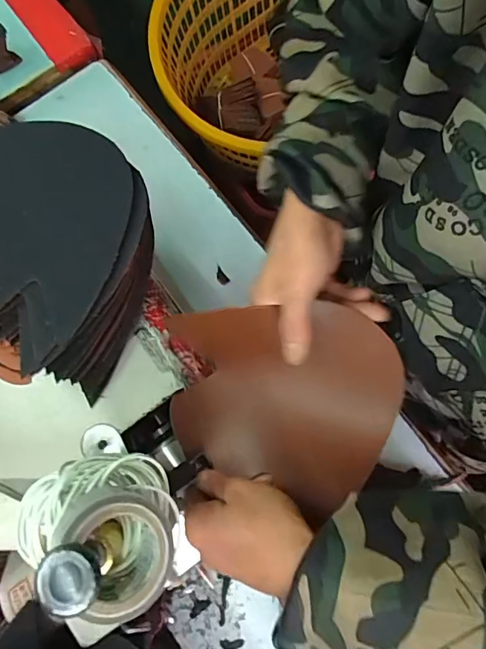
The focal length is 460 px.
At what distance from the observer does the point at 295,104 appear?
36.3cm

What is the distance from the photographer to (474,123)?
240 mm

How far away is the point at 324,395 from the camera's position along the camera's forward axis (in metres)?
0.373

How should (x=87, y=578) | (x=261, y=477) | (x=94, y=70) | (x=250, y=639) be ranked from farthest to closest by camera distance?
1. (x=94, y=70)
2. (x=250, y=639)
3. (x=261, y=477)
4. (x=87, y=578)

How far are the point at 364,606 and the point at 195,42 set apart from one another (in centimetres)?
102.0

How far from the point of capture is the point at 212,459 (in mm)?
381

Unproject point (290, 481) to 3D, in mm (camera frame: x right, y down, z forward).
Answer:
(35, 120, 367)

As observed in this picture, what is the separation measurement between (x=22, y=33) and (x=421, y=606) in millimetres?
730

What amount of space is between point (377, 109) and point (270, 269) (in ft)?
0.450

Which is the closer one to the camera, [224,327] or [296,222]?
[296,222]

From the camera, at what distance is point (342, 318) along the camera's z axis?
35.9cm

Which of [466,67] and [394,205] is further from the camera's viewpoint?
[394,205]

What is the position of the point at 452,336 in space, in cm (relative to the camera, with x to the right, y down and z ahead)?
(14.5, 0.7, 33.8)

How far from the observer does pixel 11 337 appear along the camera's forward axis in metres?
0.369

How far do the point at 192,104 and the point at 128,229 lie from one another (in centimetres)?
73.3

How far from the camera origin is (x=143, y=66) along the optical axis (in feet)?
5.551

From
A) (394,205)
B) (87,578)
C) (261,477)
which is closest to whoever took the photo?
(87,578)

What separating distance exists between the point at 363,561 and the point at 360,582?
0.46 inches

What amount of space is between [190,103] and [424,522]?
95.0 centimetres

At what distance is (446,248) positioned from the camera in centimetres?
28.3

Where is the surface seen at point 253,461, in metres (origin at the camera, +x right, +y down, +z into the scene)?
(0.007, 0.107, 0.372)

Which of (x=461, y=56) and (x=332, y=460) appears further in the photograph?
(x=332, y=460)

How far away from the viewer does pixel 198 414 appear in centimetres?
38.2
